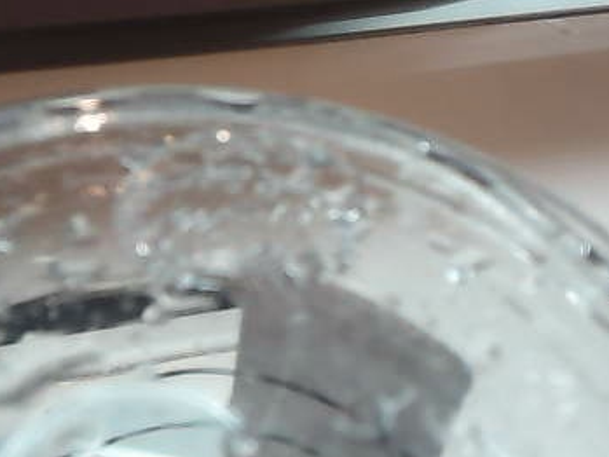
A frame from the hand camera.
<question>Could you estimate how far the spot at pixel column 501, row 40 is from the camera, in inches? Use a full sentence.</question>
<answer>The spot at pixel column 501, row 40 appears at a camera distance of 13.9 inches.</answer>
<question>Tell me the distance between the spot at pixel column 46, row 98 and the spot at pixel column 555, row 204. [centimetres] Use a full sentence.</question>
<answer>Measured in 3D, the distance from the spot at pixel column 46, row 98 to the spot at pixel column 555, row 204 is 17.8 centimetres.</answer>
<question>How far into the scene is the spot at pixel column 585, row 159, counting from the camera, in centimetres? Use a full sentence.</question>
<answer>The spot at pixel column 585, row 159 appears at a camera distance of 28.8 centimetres.</answer>
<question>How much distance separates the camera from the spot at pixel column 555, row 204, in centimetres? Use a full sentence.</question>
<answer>The estimated depth of the spot at pixel column 555, row 204 from the camera is 26.5 centimetres.</answer>
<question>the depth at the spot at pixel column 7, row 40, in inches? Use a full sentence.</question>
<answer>The spot at pixel column 7, row 40 appears at a camera distance of 11.6 inches.</answer>
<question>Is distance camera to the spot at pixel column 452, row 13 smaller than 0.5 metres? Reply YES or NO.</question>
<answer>YES.</answer>
